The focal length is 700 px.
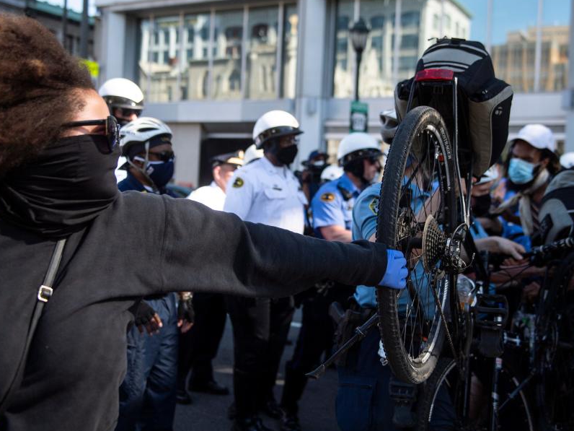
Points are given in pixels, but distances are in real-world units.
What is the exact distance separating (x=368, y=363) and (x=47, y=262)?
182cm

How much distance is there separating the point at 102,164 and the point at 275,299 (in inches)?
124

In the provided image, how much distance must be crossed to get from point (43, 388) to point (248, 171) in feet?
11.5

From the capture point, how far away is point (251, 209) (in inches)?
200

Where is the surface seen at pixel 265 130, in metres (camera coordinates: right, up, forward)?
(-0.16, 0.66, 5.39)

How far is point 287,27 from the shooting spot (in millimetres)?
21613

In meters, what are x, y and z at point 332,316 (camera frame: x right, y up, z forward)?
(0.22, -0.48, 3.30)

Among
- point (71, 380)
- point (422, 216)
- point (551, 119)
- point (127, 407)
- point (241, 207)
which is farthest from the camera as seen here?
point (551, 119)

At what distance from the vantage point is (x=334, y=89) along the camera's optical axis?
20956 millimetres

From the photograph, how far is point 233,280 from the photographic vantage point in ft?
6.48

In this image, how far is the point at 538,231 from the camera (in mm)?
4247

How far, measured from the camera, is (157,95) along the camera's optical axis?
24.0 meters

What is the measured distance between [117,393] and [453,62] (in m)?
1.80

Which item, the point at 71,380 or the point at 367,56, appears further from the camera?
the point at 367,56

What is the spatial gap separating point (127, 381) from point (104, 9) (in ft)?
75.2

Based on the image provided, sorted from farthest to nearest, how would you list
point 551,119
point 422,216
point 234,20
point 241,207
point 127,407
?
point 234,20 → point 551,119 → point 241,207 → point 127,407 → point 422,216

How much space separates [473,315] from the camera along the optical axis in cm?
306

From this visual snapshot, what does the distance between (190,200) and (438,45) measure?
4.61 feet

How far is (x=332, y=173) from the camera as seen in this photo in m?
9.18

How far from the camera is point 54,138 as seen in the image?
1691 millimetres

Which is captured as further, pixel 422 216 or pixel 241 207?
pixel 241 207

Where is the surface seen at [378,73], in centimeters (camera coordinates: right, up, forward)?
(261, 406, 1993)
